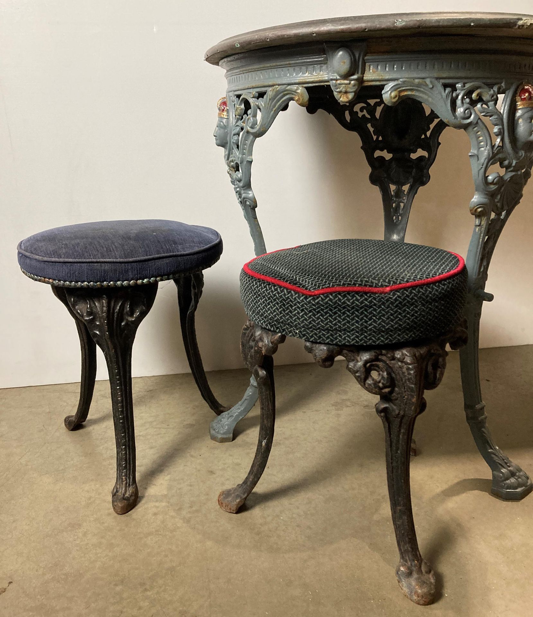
I'm wondering whether the stool with tweed cushion located at (371, 340) is less wide than 10 centimetres. -> no
How far is the hoof foot located at (417, 583) from where the picture was taken in centimeters? Reply in plain English. -> Judging by eye, the hoof foot located at (417, 583) is 122.3 centimetres from the camera.
Determine the physical width of the hoof foot located at (417, 583). I need it in centimeters. Reply in plain English. -> To grasp the hoof foot located at (417, 583), the gripper must open about 5.4 centimetres.
Between the two, the blue velvet seat cushion located at (119, 251) and the stool with tweed cushion located at (371, 340), which is the larger? Reply in plain English. -> Setting the blue velvet seat cushion located at (119, 251) against the stool with tweed cushion located at (371, 340), the bigger one is the stool with tweed cushion.
